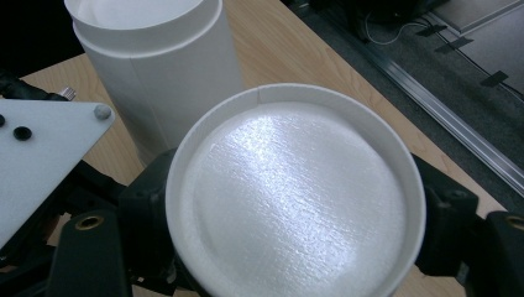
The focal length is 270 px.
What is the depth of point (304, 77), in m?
0.41
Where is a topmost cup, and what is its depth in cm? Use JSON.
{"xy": [297, 191], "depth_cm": 7.9}
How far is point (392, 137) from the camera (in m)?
0.08
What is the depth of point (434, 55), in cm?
128.7
